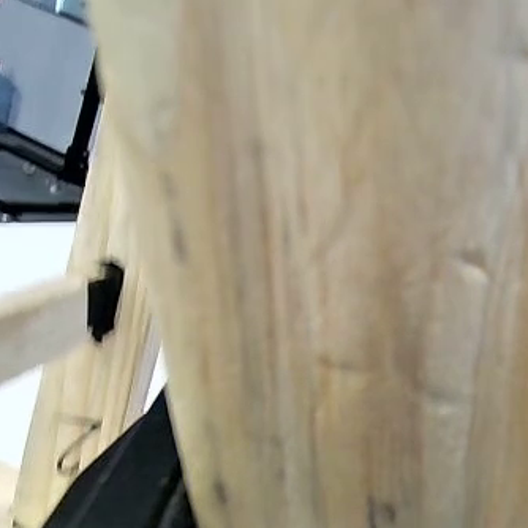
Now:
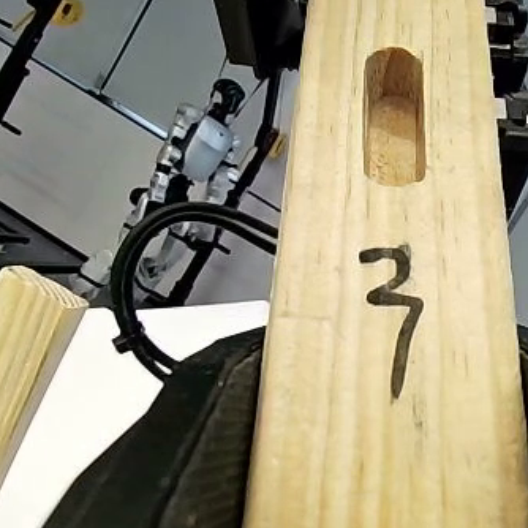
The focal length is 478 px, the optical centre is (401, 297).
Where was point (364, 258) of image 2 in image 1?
moved
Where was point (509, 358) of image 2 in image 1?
moved
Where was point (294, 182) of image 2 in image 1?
moved
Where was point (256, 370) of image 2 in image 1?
on the gripper
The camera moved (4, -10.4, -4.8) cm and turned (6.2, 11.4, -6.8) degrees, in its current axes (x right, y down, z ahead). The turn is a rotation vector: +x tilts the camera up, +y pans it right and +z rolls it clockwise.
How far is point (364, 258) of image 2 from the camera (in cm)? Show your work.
Same point in image 1: it moved, so can't triangulate
Estimated depth ≈ 8.0 cm
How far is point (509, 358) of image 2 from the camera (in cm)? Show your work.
Same point in image 1: it moved, so can't triangulate
Estimated depth ≈ 7.7 cm
